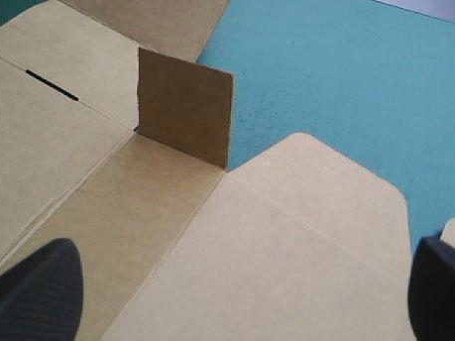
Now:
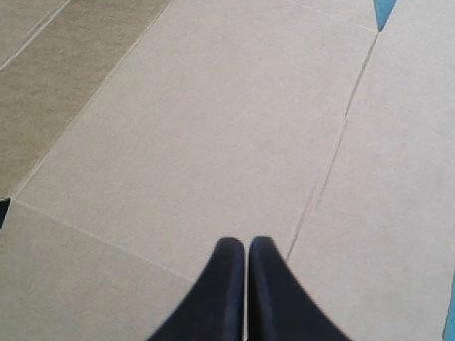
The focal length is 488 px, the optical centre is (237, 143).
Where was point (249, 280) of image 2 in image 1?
on the gripper
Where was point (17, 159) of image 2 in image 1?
out of view
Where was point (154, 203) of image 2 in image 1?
out of view
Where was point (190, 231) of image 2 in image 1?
out of view
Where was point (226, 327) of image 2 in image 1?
on the gripper
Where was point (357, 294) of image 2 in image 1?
out of view
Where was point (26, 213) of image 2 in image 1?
out of view
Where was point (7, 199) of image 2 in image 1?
out of view
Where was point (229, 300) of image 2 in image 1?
on the gripper
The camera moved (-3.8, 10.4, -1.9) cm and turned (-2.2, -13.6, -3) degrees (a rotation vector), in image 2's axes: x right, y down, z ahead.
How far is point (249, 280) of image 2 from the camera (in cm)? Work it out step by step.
Same point in image 1: it moves with the camera, so can't triangulate
Depth ≈ 10.1 cm
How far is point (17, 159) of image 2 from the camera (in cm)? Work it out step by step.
Same point in image 1: out of view, so can't triangulate
Depth ≈ 35.2 cm
